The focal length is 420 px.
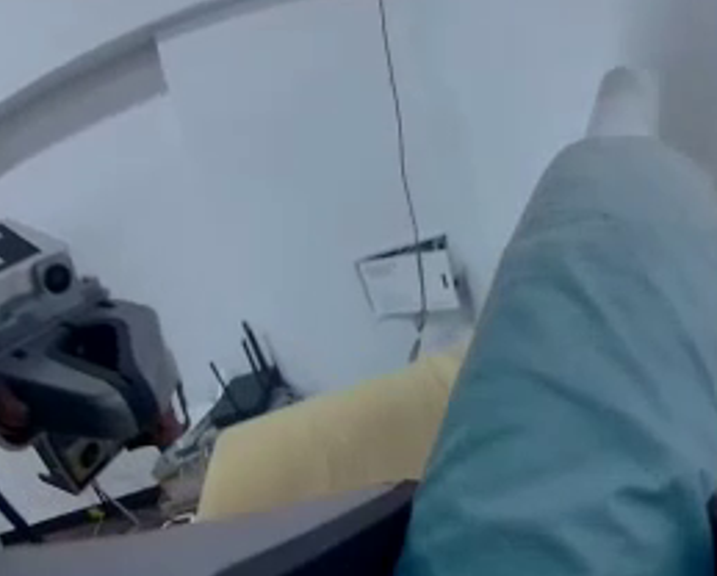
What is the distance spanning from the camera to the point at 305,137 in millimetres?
1237

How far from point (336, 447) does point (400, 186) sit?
0.906m

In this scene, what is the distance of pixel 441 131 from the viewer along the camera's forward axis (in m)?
1.144

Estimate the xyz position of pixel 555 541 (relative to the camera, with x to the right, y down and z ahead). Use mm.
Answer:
(29, 44, 59)

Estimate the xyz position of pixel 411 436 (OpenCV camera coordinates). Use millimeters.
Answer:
(54, 174, 491)

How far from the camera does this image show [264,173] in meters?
1.284

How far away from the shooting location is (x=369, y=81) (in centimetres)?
116.1

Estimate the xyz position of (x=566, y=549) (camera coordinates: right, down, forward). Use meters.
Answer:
(0.031, 0.045, 0.058)

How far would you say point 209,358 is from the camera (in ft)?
5.170

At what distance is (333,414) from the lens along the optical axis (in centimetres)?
58.8

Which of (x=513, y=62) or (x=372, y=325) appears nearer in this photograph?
(x=513, y=62)

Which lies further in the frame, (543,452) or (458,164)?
(458,164)

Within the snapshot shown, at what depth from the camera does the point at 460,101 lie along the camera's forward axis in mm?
947

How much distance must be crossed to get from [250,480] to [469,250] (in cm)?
90.9

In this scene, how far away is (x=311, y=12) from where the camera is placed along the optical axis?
1.098 m

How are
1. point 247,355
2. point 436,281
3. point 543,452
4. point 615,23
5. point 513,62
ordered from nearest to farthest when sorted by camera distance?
point 543,452 → point 615,23 → point 513,62 → point 436,281 → point 247,355

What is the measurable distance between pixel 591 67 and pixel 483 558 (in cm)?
58.8

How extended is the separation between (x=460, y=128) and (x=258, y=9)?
658 mm

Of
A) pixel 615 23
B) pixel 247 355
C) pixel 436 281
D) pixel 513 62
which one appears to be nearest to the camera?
pixel 615 23

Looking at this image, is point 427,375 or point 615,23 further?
point 427,375

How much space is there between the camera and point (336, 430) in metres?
0.555

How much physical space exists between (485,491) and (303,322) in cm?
142.5

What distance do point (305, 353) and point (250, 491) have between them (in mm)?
1012
